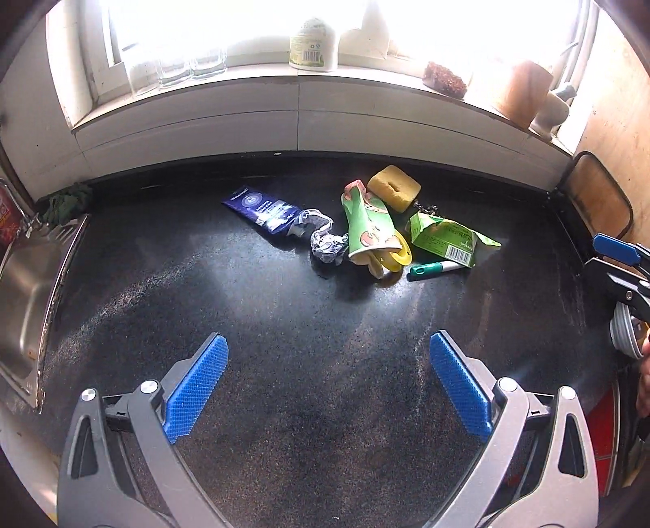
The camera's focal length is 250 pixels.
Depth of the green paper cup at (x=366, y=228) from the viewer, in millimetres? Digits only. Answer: 269
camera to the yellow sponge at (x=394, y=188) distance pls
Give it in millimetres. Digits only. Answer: 337
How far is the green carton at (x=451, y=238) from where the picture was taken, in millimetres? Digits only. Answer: 317
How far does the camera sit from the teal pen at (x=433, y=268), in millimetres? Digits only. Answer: 312
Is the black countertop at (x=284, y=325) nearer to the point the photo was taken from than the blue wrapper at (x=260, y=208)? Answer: Yes.
